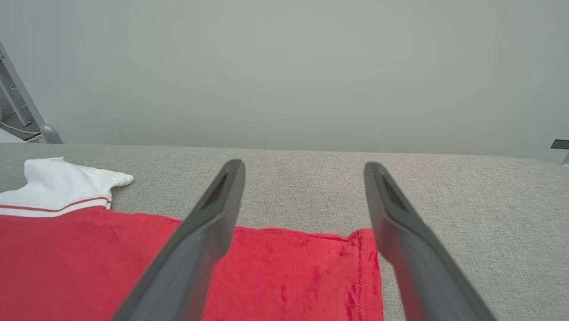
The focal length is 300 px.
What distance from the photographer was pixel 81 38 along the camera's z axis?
554mm

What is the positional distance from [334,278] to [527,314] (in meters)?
0.139

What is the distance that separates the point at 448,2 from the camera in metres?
0.405

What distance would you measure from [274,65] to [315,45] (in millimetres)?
79

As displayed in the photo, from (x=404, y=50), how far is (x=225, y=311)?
0.429 meters

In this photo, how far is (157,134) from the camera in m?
0.661

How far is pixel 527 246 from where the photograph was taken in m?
0.259

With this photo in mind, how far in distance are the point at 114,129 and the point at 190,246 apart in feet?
2.332

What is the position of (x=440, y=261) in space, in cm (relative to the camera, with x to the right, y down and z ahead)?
(3.6, 2.3, 6.9)

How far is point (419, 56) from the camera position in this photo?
456 mm

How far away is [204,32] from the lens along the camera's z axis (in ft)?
1.636

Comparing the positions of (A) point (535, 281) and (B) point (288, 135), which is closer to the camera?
(A) point (535, 281)

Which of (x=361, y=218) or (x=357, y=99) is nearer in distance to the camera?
(x=361, y=218)

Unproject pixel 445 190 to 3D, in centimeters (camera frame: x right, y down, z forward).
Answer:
(17.2, 3.2, 32.0)

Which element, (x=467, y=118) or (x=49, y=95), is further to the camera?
(x=49, y=95)

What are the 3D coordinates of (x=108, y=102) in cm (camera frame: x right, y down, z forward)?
(-37.3, -12.3, 63.5)

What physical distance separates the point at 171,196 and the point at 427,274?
11.44 inches

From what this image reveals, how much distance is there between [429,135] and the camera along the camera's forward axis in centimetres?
53.4

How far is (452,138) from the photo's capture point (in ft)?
1.738

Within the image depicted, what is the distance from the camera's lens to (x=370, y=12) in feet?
1.413

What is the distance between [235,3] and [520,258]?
18.78 inches

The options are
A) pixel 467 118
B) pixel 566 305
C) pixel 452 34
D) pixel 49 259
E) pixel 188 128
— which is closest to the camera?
pixel 566 305

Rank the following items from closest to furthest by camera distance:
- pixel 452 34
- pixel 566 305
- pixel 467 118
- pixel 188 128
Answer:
pixel 566 305 < pixel 452 34 < pixel 467 118 < pixel 188 128
